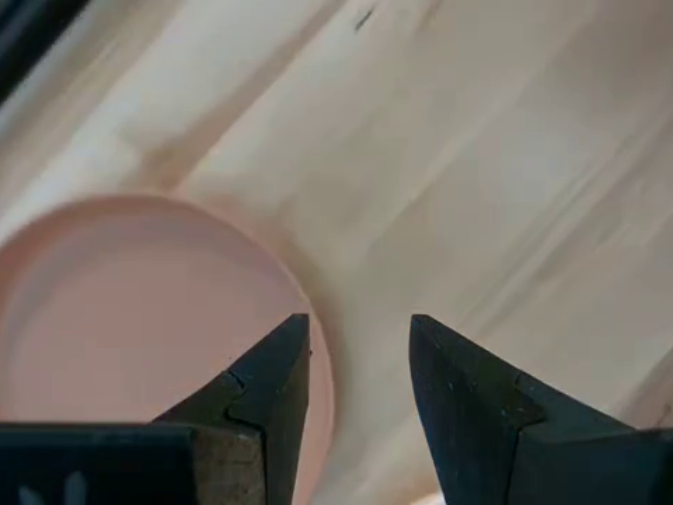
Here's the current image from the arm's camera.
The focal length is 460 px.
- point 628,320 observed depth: 21.5cm.
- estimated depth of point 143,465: 3.5cm.
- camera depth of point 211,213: 21.9cm.
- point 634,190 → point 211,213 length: 20.0cm.
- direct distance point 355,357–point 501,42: 16.3cm.
